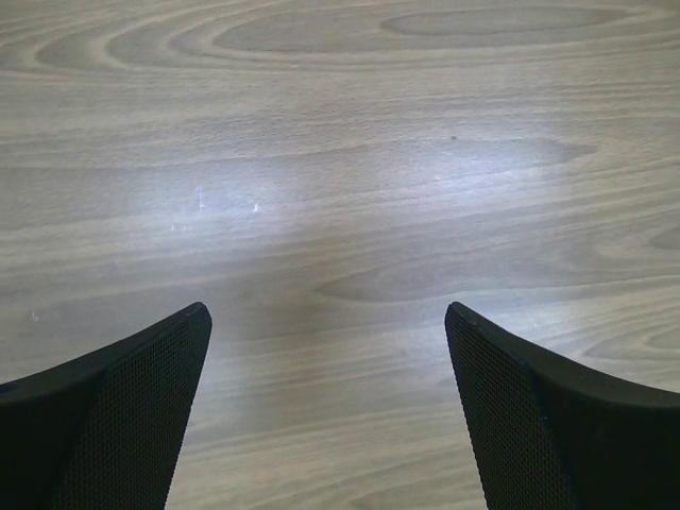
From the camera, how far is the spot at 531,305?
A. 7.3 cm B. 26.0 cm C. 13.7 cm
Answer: B
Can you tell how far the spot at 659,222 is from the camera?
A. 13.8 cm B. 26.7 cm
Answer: B
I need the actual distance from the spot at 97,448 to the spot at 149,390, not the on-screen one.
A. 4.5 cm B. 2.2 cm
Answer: B
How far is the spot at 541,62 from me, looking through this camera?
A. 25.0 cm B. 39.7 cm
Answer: A
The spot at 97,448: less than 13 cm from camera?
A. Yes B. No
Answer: A
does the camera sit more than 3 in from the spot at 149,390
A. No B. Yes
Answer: B
